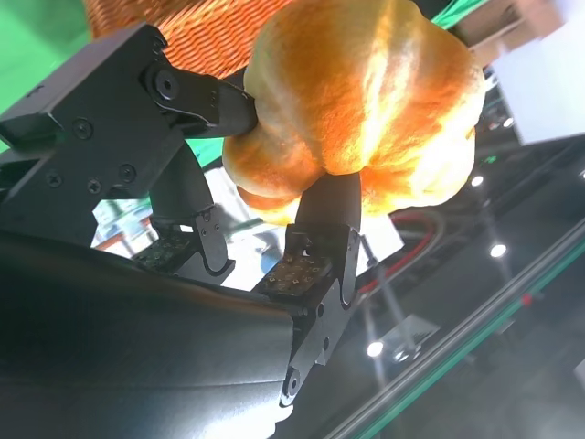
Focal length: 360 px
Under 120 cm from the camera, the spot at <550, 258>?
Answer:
No
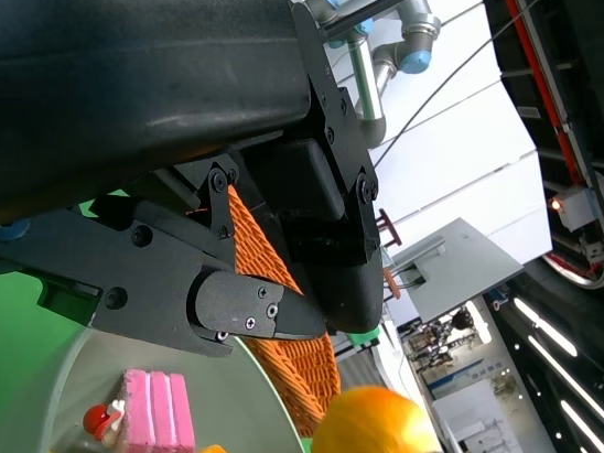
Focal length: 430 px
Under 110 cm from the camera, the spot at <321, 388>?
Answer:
Yes
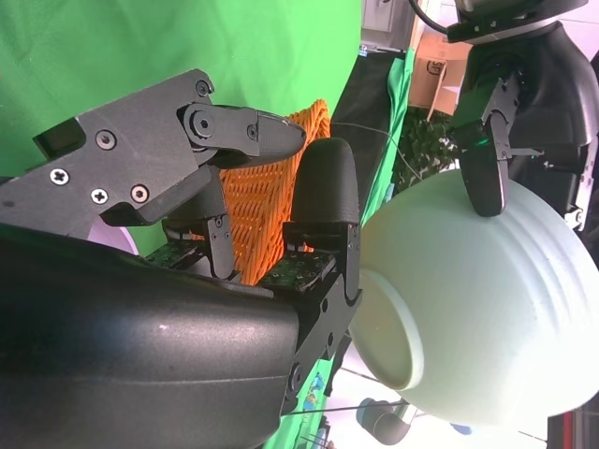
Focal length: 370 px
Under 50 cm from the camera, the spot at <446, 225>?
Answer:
Yes
